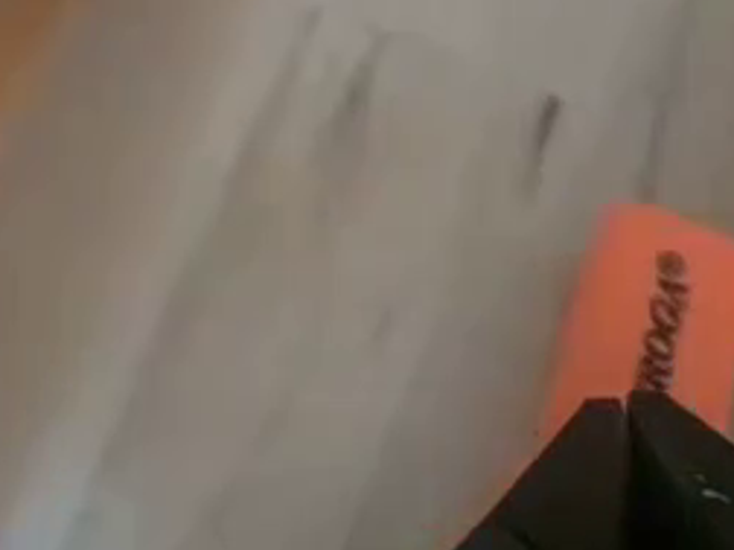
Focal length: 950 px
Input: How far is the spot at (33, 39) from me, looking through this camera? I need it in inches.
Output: 5.3 in
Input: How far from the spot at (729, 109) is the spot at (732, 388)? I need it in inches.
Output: 1.8 in
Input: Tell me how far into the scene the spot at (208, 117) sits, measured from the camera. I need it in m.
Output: 0.133 m
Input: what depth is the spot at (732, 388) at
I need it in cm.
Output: 11.8 cm
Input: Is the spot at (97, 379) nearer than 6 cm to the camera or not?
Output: Nope
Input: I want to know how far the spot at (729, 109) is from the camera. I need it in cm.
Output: 13.9 cm
